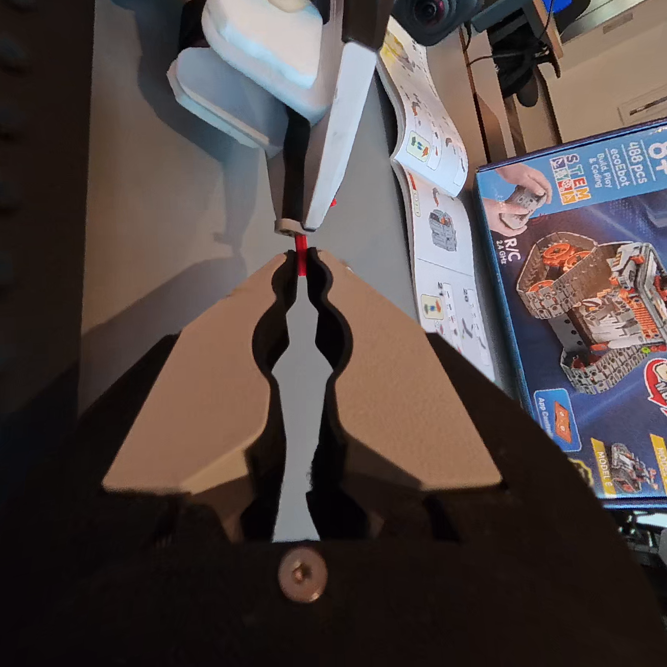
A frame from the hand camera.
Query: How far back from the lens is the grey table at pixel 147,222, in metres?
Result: Roughly 0.150 m.
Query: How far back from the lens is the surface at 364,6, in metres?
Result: Roughly 0.130 m.
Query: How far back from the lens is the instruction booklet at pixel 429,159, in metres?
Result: Roughly 0.348 m.
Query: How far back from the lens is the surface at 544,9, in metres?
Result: Roughly 1.936 m.
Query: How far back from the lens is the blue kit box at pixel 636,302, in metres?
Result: Roughly 0.375 m.
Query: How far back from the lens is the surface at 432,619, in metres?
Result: Roughly 0.051 m.
